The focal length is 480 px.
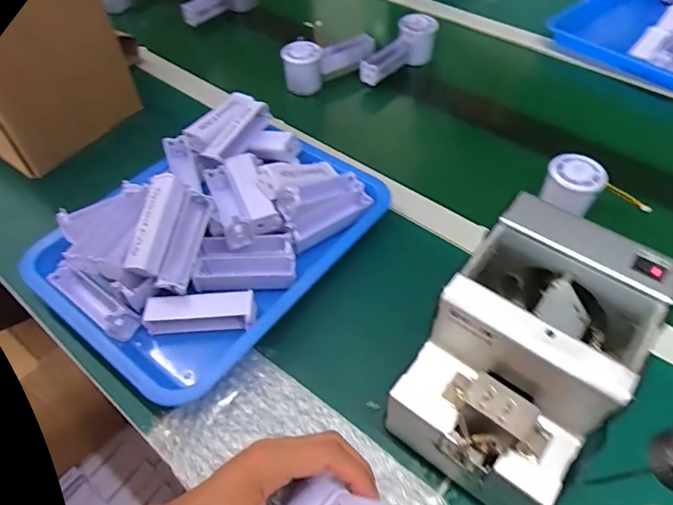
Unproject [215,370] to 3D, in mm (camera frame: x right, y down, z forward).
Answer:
(-108, 104, 424)

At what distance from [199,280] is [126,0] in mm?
905

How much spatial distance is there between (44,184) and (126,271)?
0.992 ft

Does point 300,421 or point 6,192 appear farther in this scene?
point 6,192

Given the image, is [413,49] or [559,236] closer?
[559,236]

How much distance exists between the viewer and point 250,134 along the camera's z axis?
60.6 cm

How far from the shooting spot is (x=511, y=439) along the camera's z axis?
31.3 cm

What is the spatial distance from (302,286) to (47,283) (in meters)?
0.265

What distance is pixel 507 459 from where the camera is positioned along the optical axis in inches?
12.46

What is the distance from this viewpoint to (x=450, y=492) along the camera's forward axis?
14.82 inches

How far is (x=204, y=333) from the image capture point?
47.4cm

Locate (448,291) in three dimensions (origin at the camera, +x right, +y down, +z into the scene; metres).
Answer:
(0.075, 0.026, 0.322)

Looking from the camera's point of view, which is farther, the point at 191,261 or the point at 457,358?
the point at 191,261

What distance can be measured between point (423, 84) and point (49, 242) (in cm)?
83.6

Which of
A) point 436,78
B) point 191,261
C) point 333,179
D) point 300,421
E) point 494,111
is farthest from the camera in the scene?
point 494,111

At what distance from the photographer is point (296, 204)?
19.66 inches

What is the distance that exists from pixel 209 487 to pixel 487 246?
0.257 m

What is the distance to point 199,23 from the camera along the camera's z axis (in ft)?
3.087

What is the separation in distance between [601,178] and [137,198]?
1.671 ft

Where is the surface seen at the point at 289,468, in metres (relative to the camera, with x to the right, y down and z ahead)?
(-0.031, 0.144, 0.319)

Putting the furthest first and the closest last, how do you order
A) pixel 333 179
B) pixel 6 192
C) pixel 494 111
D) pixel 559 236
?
1. pixel 494 111
2. pixel 6 192
3. pixel 333 179
4. pixel 559 236

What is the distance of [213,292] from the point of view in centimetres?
47.7

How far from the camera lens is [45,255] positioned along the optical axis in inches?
21.63
